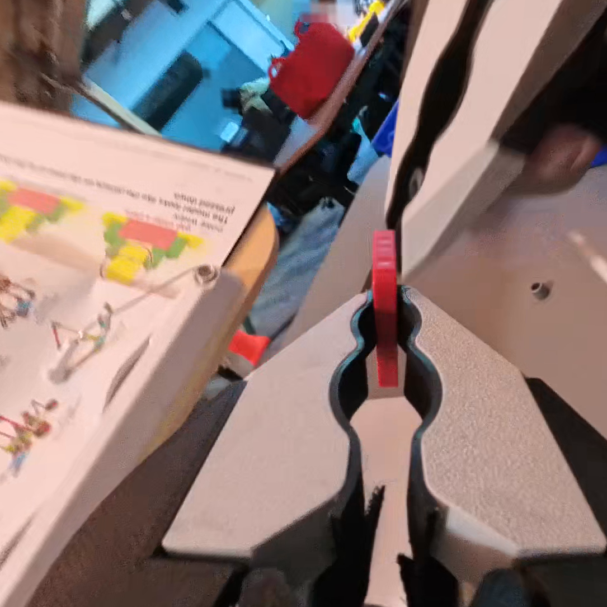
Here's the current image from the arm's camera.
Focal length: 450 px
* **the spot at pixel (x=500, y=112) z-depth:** 11.5 cm.
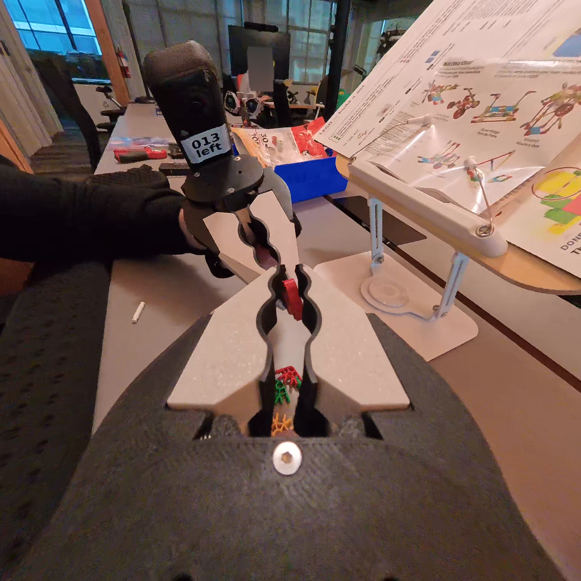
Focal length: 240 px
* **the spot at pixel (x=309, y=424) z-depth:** 24.2 cm.
